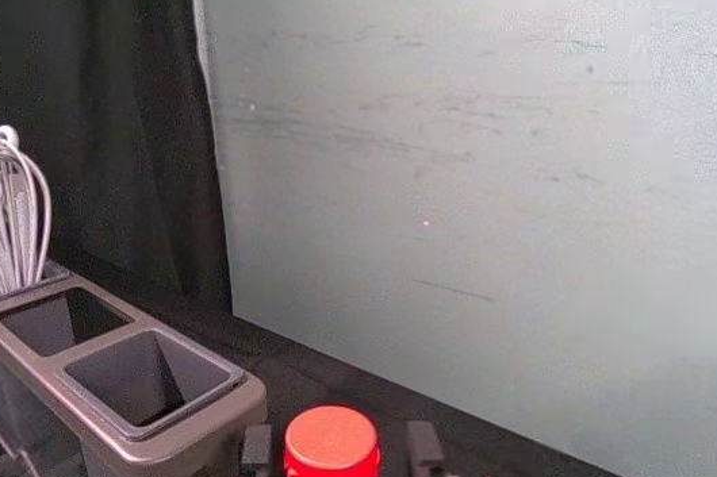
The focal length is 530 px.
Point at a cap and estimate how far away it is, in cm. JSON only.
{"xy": [329, 443], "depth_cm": 16.2}
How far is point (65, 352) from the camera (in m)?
0.23
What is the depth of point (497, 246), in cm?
68.6
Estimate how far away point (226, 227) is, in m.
1.01
